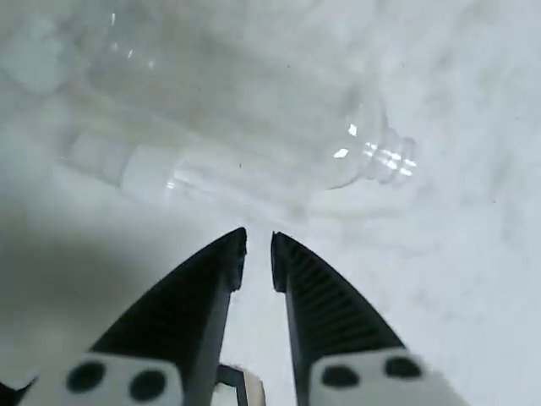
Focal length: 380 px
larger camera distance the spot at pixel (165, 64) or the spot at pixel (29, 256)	the spot at pixel (29, 256)
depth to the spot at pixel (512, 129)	17 cm
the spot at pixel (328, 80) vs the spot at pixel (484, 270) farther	the spot at pixel (484, 270)
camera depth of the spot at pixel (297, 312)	10 cm
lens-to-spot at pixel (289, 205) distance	18 cm
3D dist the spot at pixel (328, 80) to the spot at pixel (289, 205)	6 cm
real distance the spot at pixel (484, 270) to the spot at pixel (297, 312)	13 cm
